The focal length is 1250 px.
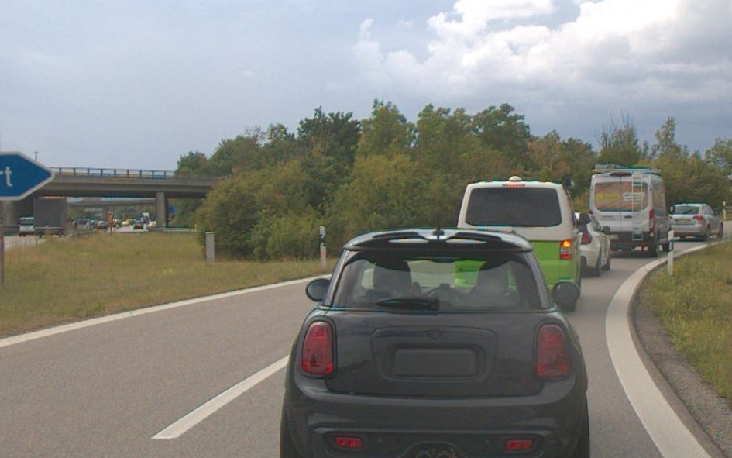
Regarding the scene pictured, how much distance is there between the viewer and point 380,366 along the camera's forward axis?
6.64 m

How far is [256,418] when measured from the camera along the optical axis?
941 cm

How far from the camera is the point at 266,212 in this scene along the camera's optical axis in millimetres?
54624

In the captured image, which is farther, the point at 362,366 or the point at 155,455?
the point at 155,455

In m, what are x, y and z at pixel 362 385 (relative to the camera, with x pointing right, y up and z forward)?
(-0.02, -0.78, 6.60)

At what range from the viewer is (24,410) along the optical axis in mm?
9839

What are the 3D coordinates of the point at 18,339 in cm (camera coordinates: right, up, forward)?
(-407, -124, 1497)

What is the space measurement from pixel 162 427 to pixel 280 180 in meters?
57.7

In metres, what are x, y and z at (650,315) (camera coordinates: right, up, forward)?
(4.35, -1.26, 18.95)

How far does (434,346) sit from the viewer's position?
661 cm

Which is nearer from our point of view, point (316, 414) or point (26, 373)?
point (316, 414)

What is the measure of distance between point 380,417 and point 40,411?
4251 millimetres

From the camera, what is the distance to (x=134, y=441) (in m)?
8.53

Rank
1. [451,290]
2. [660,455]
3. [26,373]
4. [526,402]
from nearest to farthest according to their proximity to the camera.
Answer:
1. [526,402]
2. [660,455]
3. [451,290]
4. [26,373]

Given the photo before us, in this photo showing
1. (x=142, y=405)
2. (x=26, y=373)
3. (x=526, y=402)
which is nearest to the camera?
(x=526, y=402)

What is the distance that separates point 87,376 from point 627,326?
25.4 feet

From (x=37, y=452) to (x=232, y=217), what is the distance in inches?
2011

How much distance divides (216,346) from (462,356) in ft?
26.9

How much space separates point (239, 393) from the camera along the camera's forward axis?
10.8 m

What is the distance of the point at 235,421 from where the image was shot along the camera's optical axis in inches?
362

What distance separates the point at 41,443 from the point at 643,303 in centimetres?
1433

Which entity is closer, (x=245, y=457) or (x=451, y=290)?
(x=245, y=457)

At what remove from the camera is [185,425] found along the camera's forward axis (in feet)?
29.9
